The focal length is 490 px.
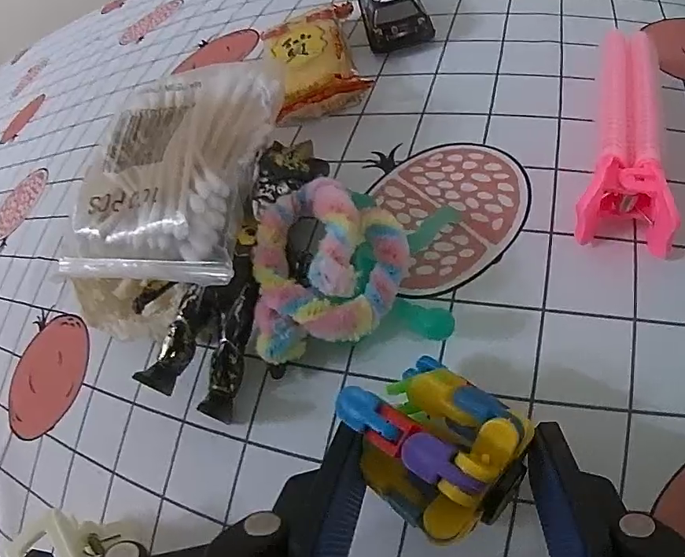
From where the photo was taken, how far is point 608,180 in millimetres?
130

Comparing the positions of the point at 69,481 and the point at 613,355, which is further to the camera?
the point at 69,481

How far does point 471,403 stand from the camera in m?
0.104

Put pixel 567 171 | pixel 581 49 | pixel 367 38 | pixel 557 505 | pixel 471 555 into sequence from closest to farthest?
pixel 557 505 < pixel 471 555 < pixel 567 171 < pixel 581 49 < pixel 367 38

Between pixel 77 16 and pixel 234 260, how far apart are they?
676mm

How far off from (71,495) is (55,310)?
101 mm

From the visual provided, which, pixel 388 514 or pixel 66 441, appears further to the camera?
pixel 66 441

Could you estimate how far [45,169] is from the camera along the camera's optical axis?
0.324 m

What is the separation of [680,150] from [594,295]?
0.258 feet

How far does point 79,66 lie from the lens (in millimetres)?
427

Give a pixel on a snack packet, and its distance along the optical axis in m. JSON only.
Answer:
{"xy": [314, 67], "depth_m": 0.206}

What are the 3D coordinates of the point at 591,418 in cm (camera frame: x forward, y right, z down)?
(12.0, 7.0, 4.0)

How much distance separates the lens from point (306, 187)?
15.9 cm

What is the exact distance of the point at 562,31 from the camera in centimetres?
20.5

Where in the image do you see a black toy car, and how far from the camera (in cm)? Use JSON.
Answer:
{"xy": [394, 16], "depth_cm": 21.6}

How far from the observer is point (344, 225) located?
0.139 meters

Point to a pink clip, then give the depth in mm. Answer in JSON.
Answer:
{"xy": [628, 145], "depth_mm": 134}

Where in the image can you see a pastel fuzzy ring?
(325,263)

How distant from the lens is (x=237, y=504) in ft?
0.466

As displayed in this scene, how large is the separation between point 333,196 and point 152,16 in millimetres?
413

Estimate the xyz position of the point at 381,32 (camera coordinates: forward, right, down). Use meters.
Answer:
(0.221, 0.015, -0.124)
